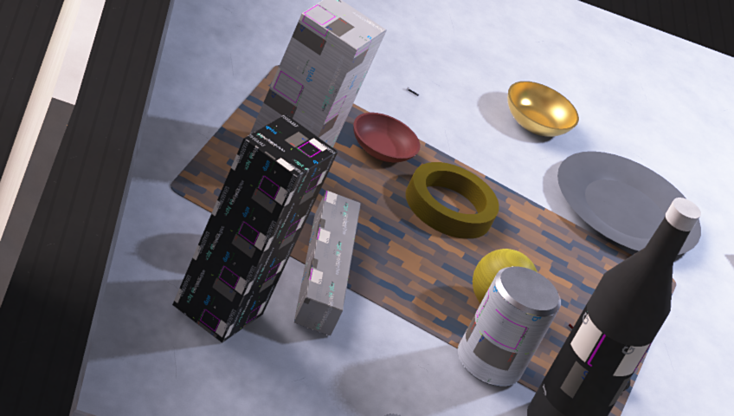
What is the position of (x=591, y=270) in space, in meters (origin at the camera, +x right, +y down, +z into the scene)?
(0.260, 0.073, 2.540)

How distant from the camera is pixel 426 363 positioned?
2.29m

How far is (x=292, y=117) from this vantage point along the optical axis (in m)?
2.40

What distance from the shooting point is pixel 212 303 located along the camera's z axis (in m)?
2.19

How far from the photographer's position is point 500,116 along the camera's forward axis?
273.1 cm

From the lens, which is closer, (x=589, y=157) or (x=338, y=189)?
(x=338, y=189)

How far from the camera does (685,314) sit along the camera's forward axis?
254.6 cm

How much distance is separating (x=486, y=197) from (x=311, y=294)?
358 millimetres

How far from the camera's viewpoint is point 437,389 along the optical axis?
2.27 metres

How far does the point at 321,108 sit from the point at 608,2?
8.379 ft

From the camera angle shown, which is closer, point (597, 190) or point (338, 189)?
point (338, 189)

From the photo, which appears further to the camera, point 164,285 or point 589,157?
point 589,157

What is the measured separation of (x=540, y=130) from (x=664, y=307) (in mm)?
566

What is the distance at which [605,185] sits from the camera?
2.69 meters

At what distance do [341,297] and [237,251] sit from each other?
16.3cm

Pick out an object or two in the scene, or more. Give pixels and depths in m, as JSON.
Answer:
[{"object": "box", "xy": [327, 263], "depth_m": 2.299}, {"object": "bowl", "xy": [385, 137], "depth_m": 2.588}]

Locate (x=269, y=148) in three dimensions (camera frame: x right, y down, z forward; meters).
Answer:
(-0.093, -0.056, 2.093)

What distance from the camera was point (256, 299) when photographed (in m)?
2.21
